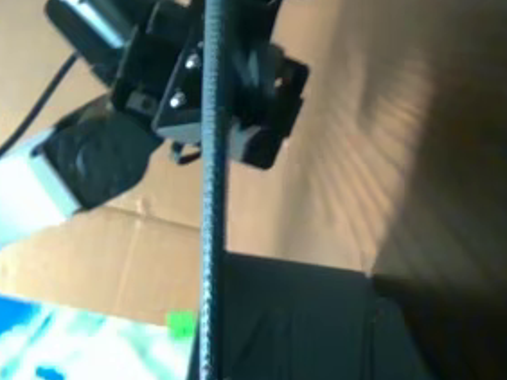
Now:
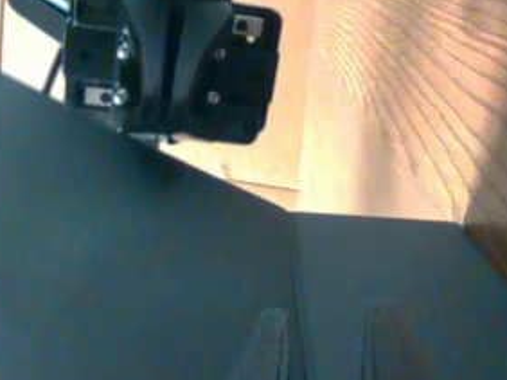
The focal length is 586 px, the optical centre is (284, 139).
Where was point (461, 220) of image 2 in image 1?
[368, 271]
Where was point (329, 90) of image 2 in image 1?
hidden
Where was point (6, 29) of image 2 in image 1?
out of view
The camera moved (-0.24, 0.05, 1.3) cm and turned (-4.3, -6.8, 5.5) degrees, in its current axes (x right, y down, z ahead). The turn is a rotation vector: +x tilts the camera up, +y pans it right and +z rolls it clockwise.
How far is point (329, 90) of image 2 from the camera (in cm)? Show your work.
In image 1: hidden, so can't triangulate
Depth by eye ≈ 75.0 cm
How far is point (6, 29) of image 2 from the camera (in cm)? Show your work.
In image 1: out of view, so can't triangulate
Depth by eye ≈ 100.6 cm
